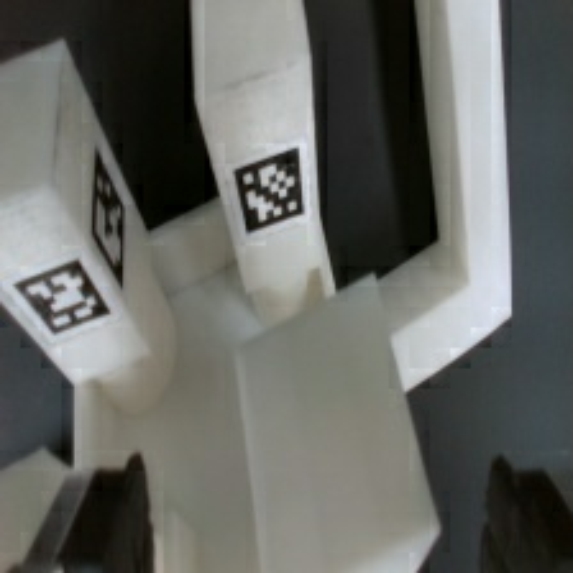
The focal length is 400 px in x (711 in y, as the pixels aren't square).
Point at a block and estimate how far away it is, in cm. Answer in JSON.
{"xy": [254, 67], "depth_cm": 10.4}
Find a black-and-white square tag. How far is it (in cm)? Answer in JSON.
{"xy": [272, 188], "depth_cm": 12.7}
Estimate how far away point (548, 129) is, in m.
0.203
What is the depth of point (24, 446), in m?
0.202
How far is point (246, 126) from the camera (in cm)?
11.1
